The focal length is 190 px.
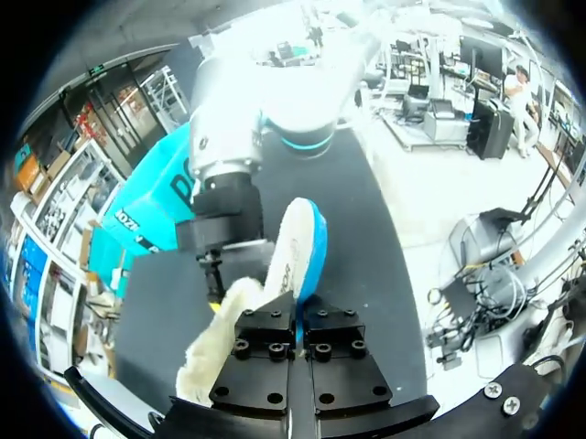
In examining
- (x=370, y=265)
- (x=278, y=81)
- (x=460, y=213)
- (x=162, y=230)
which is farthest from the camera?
(x=460, y=213)

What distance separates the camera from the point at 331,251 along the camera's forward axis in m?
0.287

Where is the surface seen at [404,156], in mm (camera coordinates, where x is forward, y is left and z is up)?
(1440, -926, 598)

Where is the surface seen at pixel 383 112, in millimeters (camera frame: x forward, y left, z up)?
(1844, -997, 1321)

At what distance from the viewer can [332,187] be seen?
366 mm

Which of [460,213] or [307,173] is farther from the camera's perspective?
[460,213]

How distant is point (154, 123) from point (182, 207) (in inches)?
176.56

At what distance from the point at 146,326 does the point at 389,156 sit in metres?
1.828

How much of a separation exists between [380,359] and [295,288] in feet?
0.597

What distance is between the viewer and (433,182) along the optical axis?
3.996ft

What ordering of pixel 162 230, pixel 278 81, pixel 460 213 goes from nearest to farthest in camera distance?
pixel 278 81
pixel 162 230
pixel 460 213

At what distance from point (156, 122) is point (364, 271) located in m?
4.820

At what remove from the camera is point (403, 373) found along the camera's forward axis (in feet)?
0.524

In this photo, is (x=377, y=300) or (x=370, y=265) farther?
(x=370, y=265)

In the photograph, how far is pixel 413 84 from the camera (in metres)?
1.417

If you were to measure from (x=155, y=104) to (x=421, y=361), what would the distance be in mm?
4993

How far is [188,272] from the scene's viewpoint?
326 millimetres

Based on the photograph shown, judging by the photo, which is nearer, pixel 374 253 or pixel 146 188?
pixel 374 253

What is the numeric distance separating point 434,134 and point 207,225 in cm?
190.3

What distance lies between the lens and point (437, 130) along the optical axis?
124.5 cm

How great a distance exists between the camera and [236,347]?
2.48 inches

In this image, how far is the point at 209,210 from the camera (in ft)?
0.648

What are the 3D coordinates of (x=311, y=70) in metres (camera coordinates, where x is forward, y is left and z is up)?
(0.195, -0.017, 0.203)
